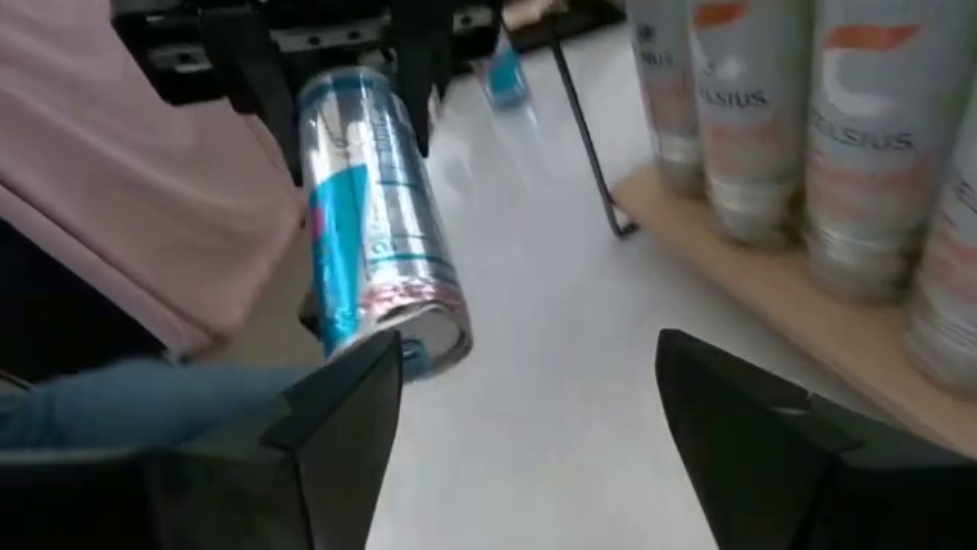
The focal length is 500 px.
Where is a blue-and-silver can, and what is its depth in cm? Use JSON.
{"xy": [388, 284], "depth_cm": 13.6}
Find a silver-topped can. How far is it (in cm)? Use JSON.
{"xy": [893, 58], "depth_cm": 14.8}
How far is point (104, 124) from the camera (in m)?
1.546
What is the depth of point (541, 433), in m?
0.306
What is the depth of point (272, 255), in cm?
212.0
